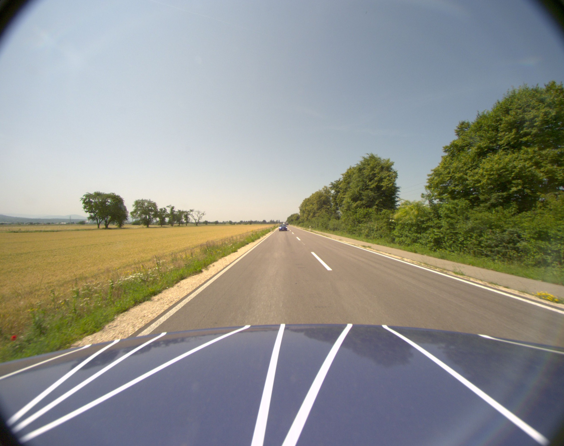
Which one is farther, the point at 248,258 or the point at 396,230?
the point at 396,230

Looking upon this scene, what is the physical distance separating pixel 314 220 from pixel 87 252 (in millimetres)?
52119

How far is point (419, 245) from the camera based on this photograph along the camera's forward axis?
13.7m

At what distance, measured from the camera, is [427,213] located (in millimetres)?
13442

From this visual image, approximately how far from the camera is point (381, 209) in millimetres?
28491

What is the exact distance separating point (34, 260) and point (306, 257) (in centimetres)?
1851

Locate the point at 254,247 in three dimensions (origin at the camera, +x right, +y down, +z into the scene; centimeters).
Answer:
(-216, 165, 1494)

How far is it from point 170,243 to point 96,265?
34.8ft

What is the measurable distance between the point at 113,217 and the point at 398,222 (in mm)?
97683

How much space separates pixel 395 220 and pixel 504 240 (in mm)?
8441

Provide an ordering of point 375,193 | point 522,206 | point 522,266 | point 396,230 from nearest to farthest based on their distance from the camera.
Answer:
1. point 522,266
2. point 522,206
3. point 396,230
4. point 375,193

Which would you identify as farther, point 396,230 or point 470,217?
point 396,230

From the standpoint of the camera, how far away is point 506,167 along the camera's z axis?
33.6 ft

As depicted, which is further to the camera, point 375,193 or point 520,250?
point 375,193

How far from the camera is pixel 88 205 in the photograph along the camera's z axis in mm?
76481

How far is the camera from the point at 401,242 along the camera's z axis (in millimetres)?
15306

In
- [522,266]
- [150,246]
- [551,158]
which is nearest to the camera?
[522,266]

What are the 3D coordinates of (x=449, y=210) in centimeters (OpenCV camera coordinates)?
(946, -81, 1125)

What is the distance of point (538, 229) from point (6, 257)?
30.2 m

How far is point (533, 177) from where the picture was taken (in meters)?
9.68

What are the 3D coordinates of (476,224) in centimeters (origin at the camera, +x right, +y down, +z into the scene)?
(907, -2, 931)

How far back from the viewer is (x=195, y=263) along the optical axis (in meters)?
7.97

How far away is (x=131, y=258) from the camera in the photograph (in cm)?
1360
